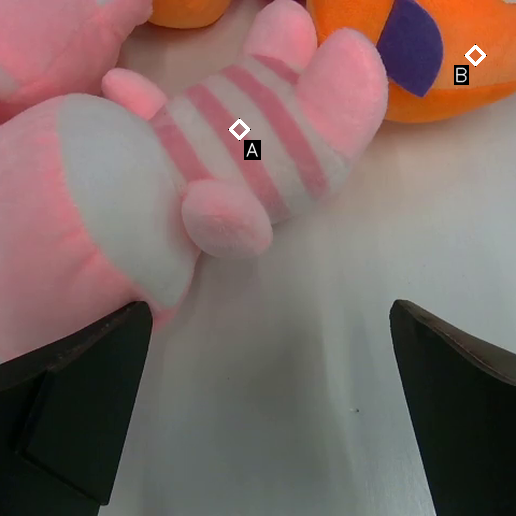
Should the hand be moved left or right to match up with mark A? Left
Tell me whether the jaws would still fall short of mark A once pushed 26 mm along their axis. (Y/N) Y
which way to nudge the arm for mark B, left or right Right
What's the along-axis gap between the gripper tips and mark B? 99 mm
